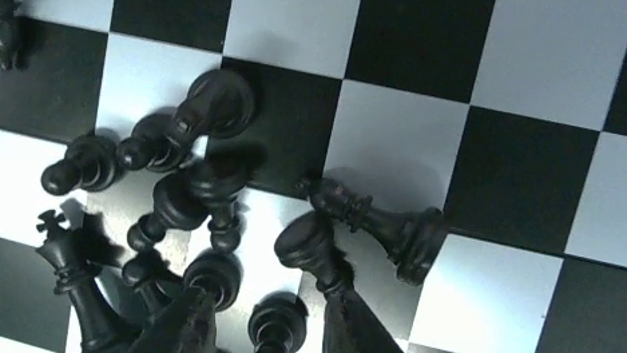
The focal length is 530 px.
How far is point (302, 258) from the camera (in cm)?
12.5
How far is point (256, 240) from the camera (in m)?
0.141
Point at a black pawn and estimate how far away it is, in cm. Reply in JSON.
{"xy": [278, 317], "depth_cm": 13.6}
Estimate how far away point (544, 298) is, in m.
0.132
